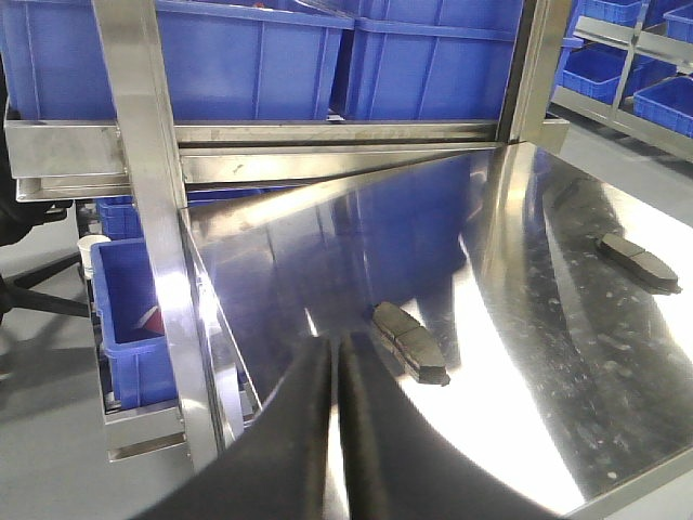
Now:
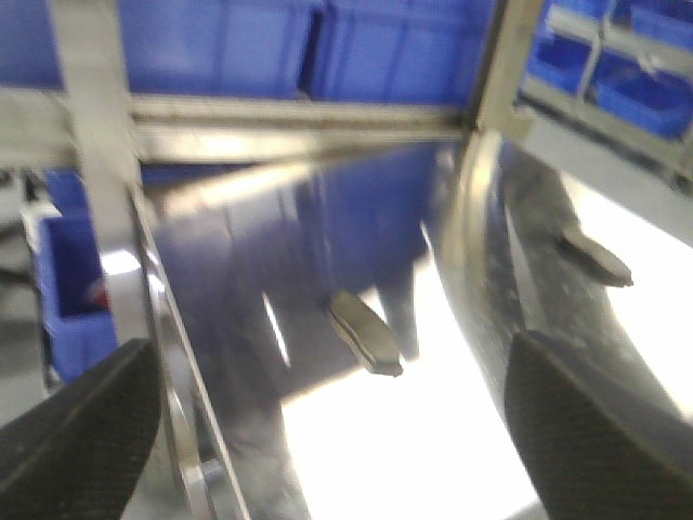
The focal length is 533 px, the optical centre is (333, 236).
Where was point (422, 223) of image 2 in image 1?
[460, 235]
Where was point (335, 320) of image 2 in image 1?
[378, 329]
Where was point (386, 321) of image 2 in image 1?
[428, 329]
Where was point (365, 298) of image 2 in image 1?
[406, 308]
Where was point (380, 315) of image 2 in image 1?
[422, 324]
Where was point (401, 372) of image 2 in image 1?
[448, 381]
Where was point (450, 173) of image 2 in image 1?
[486, 185]
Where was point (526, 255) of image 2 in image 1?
[567, 262]
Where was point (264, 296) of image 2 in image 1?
[307, 309]
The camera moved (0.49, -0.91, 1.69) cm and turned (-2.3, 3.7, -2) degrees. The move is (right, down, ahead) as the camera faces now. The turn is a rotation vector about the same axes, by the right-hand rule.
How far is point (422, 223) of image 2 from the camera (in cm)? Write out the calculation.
Same point in image 1: (460, 235)
Lens distortion: small
Corrected for the turn = (460, 235) rotated by (2.3, -3.7, 2) degrees = (425, 218)
Disparity in y = 218 - 223 = -5 px, too small to triangulate
Depth by eye ≈ 67.1 cm
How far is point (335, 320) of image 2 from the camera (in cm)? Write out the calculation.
Same point in image 1: (378, 329)
Lens distortion: small
Corrected for the turn = (378, 329) rotated by (2.3, -3.7, 2) degrees = (340, 308)
Disparity in y = 308 - 320 = -12 px
Pixels from centre = 308 - 236 = 72 px
Depth = (focal length * move down - pixels from centre * move ahead) / disparity = (533 * (-0.91) - 72 * 1.69) / (-12) = (-485.03 - 121.68) / (-12) = -606.71 / (-12) = 50.6 cm
